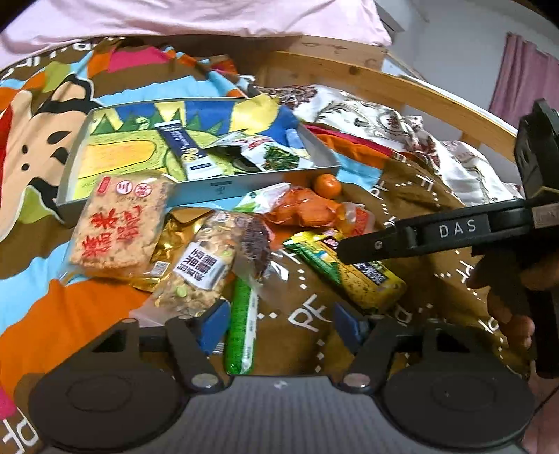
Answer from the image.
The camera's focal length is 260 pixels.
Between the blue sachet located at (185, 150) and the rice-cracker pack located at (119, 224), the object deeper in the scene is the blue sachet.
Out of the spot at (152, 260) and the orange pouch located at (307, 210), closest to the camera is the spot at (152, 260).
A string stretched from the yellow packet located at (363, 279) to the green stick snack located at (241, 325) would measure 4.2 in.
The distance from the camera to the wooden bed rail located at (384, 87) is 18.6 in.
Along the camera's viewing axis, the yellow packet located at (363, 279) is 8.0 in out.
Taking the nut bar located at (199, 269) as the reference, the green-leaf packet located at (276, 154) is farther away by 7.3 in.
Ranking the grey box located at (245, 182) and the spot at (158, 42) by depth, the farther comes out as the spot at (158, 42).
